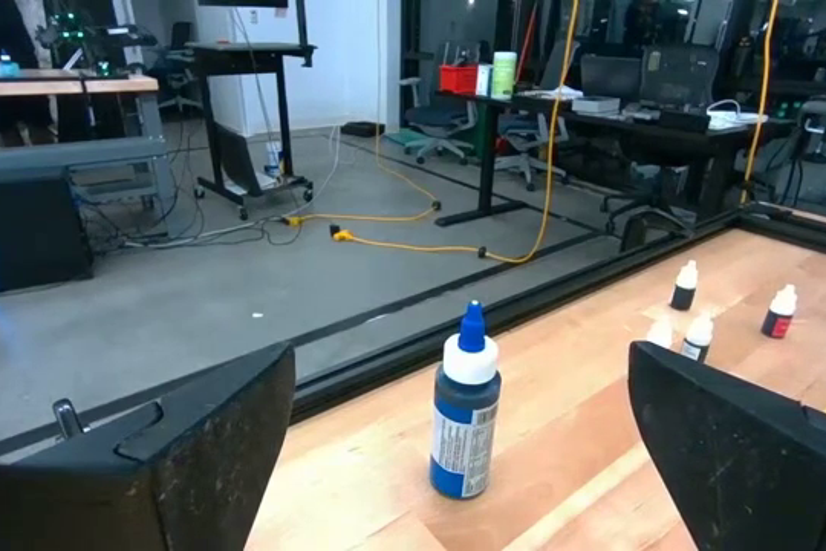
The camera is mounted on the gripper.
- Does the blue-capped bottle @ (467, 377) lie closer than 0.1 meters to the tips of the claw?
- No.
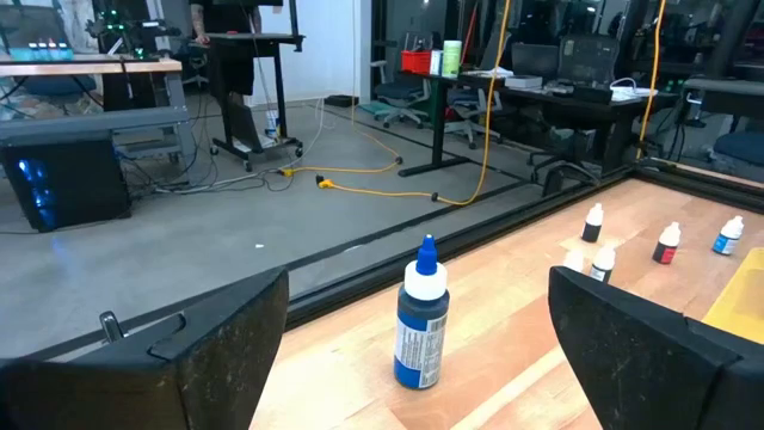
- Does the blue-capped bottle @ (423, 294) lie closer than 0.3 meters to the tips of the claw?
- Yes.
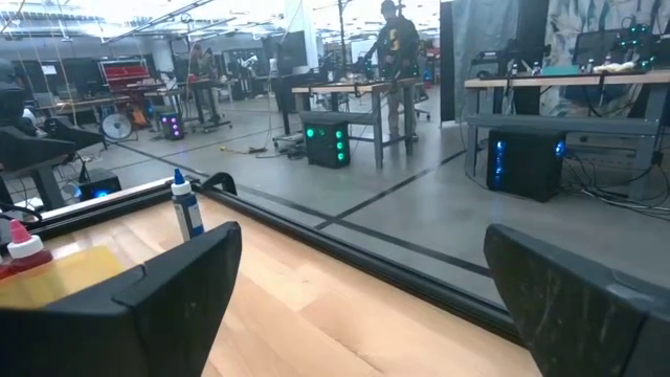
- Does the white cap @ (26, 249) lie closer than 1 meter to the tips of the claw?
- Yes.
